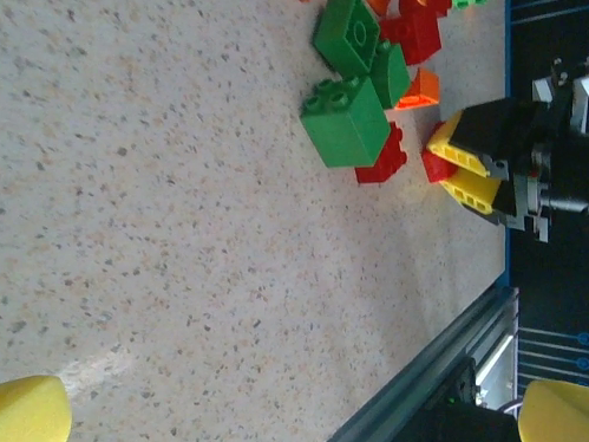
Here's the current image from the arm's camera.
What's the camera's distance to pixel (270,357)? 9.6 inches
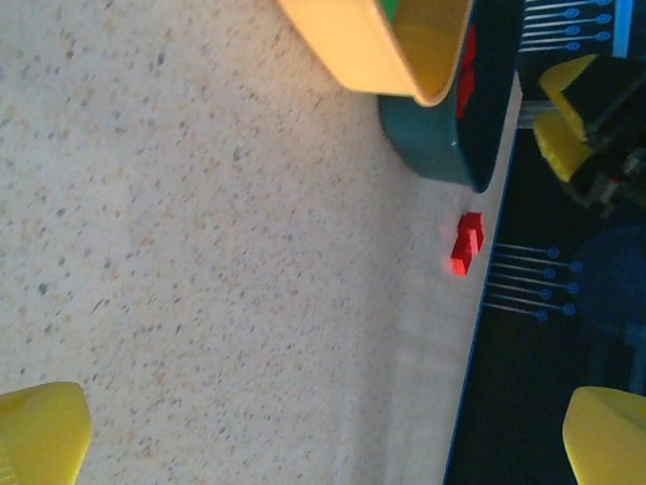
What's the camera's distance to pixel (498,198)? 32.1 inches
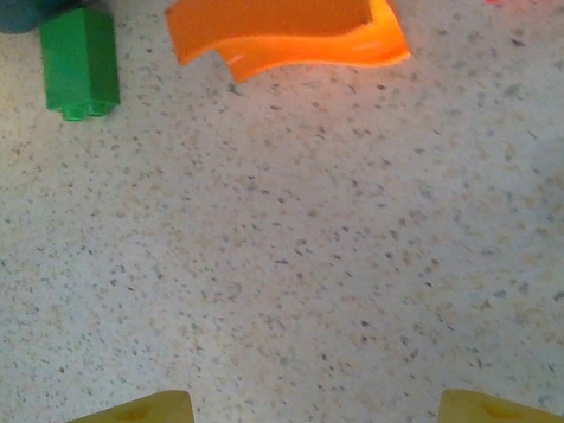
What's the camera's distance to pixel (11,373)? 11.0 inches
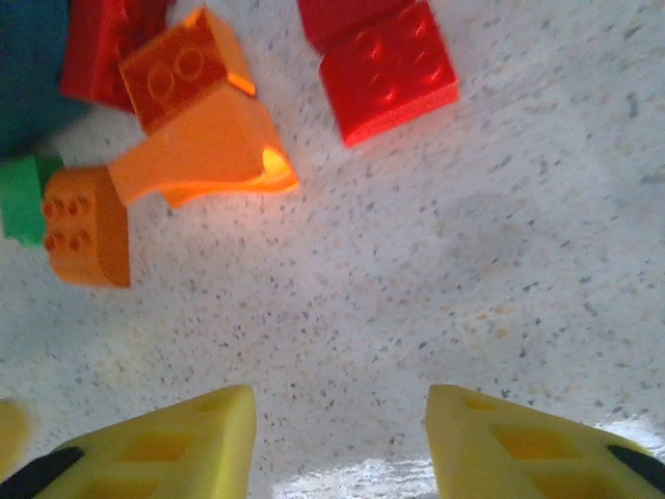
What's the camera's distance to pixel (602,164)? 5.4 inches
